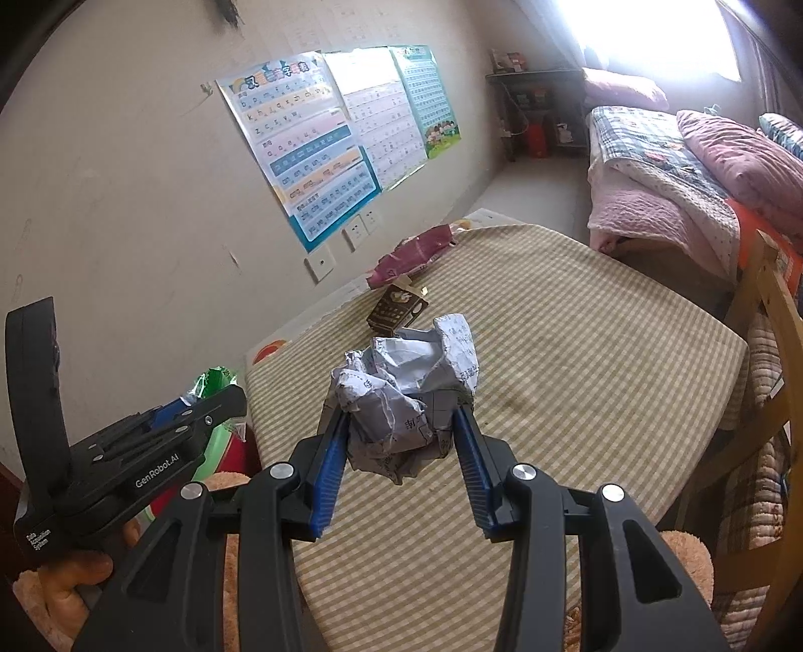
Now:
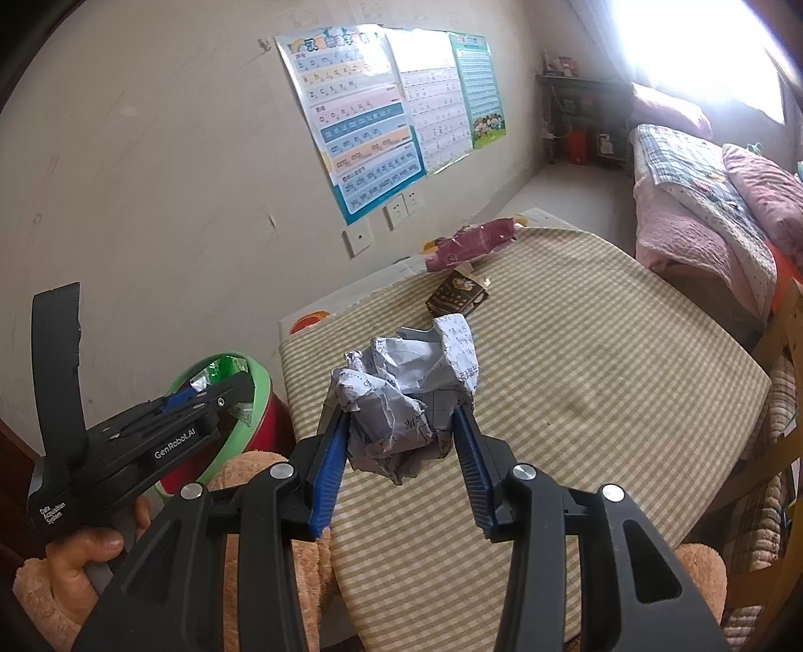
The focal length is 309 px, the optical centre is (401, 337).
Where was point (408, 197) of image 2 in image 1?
[366, 216]
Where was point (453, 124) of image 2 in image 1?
[404, 137]
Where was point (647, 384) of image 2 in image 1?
[595, 370]
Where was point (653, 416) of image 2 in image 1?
[604, 402]
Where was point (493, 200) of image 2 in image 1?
[455, 206]
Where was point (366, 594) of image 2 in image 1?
[324, 597]
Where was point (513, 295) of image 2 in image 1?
[452, 300]
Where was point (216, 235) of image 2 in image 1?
[183, 279]
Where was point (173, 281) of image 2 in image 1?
[149, 326]
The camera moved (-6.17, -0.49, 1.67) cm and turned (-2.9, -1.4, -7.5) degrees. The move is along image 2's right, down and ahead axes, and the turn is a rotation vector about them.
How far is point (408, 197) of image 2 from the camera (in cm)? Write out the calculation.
Match in image 1: (366, 216)
Lens distortion: too large to triangulate
Estimated depth ≈ 95.6 cm
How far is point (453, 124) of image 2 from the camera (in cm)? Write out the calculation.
Match in image 1: (404, 137)
Lens distortion: too large to triangulate
Estimated depth ≈ 99.3 cm
